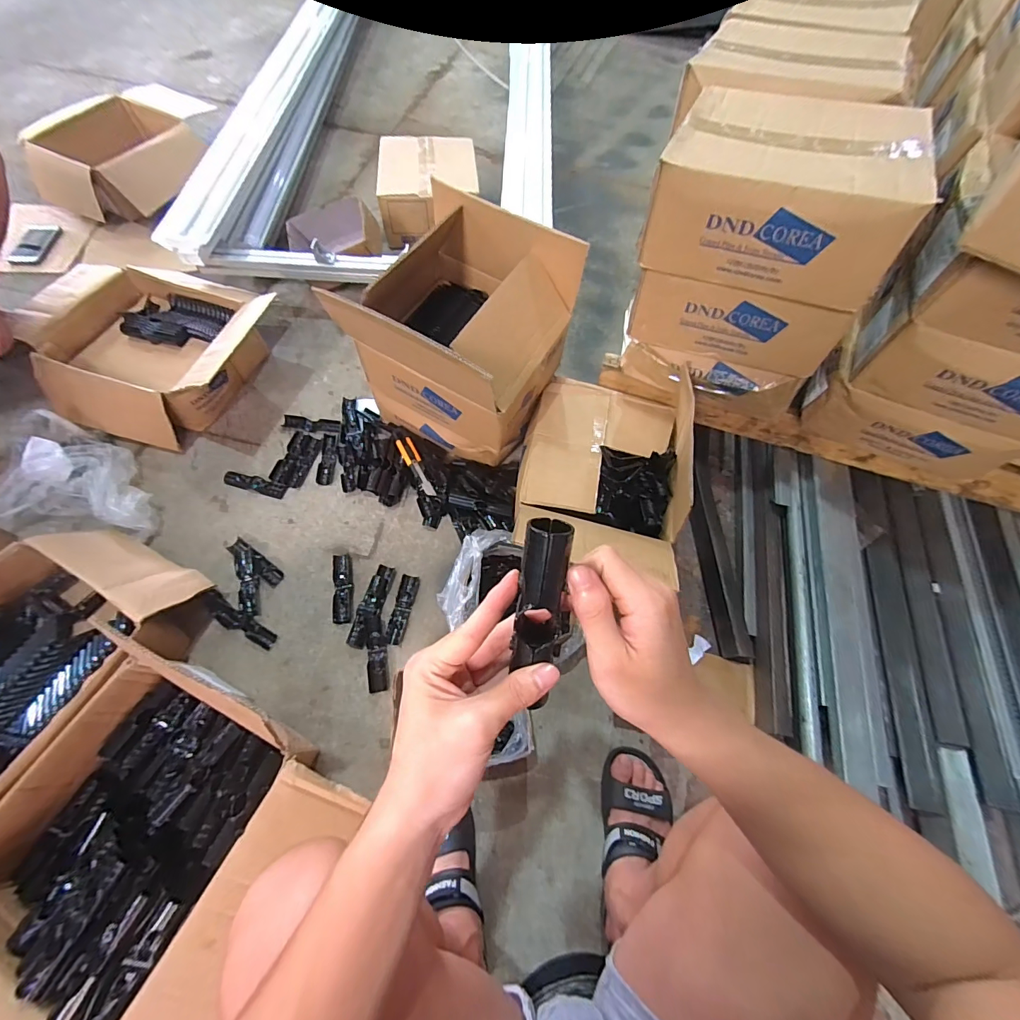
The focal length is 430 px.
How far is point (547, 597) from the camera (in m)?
0.277
